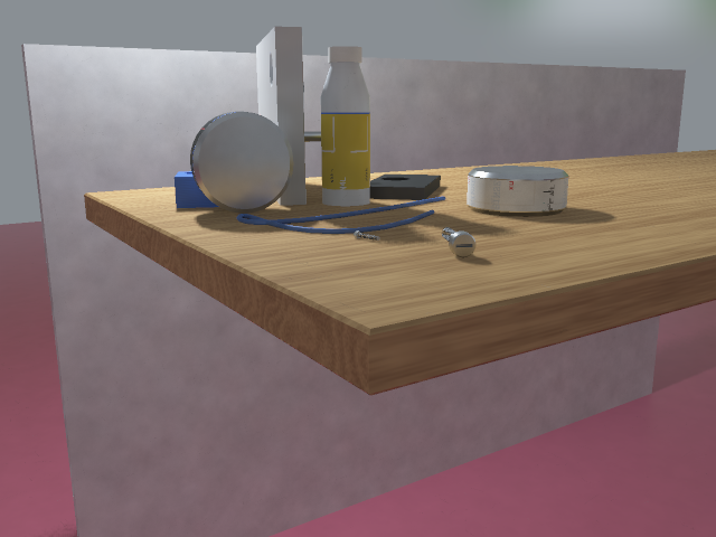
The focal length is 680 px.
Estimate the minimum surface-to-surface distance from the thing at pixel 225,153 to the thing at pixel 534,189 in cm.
15.2
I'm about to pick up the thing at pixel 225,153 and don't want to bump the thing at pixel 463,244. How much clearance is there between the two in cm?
18.6
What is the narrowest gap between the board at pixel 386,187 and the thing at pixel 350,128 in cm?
1.0
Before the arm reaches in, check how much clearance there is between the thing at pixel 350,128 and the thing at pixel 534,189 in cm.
9.2
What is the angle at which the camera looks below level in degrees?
14
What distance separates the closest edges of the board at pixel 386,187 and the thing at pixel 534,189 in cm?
5.4
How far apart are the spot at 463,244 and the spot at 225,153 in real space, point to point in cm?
24.4
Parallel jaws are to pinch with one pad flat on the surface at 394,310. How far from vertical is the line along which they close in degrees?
0
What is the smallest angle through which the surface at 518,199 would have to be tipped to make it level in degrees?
90
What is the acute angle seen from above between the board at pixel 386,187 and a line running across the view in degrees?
76
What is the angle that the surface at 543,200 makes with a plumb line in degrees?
0
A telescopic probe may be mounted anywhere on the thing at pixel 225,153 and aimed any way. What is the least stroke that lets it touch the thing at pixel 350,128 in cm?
3.5
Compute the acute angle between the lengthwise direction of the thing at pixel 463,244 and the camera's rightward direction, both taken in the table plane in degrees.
83
